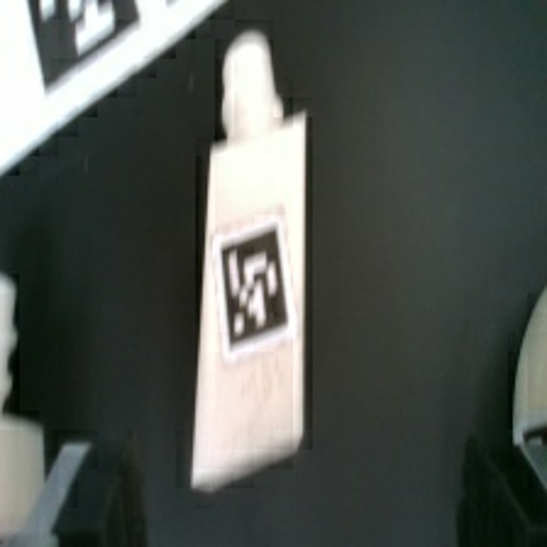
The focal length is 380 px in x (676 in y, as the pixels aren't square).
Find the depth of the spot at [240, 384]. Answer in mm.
121
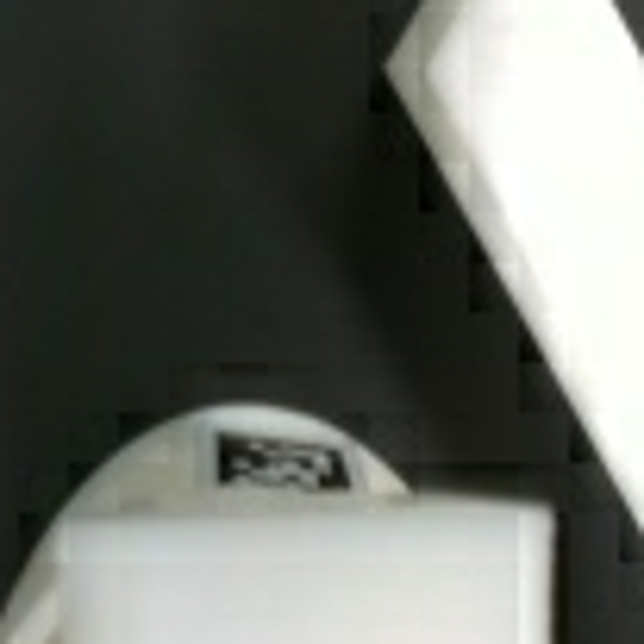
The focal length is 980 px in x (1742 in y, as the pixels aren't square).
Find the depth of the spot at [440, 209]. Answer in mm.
164
